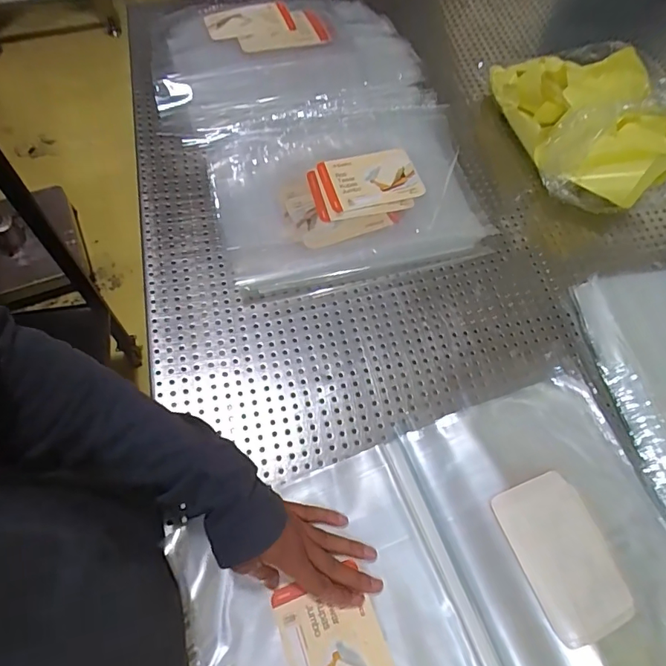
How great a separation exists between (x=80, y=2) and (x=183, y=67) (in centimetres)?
126.6

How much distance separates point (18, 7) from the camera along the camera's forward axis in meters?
1.403

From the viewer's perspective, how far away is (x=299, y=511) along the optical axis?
469mm

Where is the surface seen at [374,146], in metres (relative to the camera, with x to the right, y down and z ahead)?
(0.058, -0.258, 0.671)

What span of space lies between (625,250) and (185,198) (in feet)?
1.932

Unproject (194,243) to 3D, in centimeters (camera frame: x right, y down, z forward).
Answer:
(-17.2, -11.1, 60.2)

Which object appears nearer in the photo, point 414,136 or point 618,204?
point 618,204

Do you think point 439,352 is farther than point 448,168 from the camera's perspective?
No

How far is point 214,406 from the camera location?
524mm

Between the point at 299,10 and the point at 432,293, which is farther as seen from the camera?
the point at 299,10

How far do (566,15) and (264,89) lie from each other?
1.915 feet

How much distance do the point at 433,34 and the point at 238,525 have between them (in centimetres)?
89.2

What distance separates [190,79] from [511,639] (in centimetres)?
72.3

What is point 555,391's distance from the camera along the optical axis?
543mm

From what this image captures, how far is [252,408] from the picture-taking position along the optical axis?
526mm

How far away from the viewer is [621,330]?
56.1 cm

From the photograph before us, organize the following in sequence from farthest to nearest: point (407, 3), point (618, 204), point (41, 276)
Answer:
point (41, 276), point (407, 3), point (618, 204)

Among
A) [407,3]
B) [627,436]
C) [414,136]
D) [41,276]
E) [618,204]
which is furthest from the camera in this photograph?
[41,276]

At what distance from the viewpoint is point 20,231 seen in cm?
132.5

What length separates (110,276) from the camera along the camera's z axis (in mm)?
1489

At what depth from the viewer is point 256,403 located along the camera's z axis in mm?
529

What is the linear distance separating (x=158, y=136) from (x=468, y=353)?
0.499m

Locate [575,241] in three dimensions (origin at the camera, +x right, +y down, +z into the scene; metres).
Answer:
(0.331, -0.125, 0.661)
